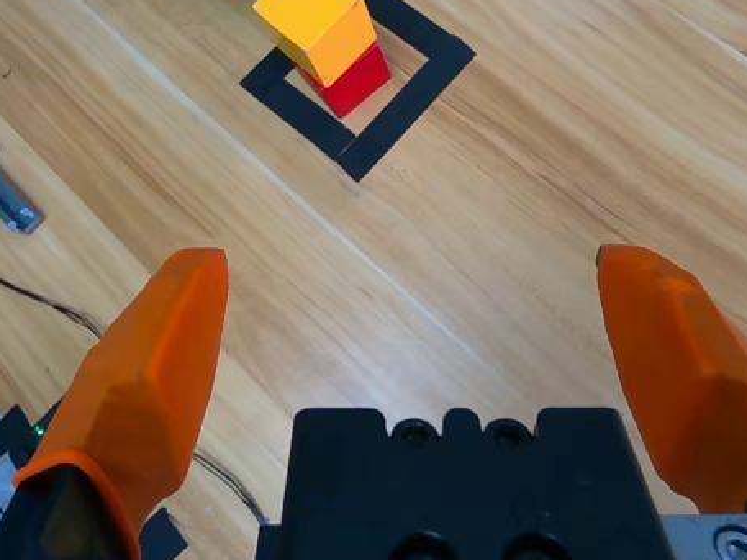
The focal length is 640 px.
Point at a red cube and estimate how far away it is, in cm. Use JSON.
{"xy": [367, 72], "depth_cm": 35.3}
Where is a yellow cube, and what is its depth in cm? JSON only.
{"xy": [316, 15], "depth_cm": 30.1}
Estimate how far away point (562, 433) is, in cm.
8.0
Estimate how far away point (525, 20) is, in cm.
37.0
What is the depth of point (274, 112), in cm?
38.4
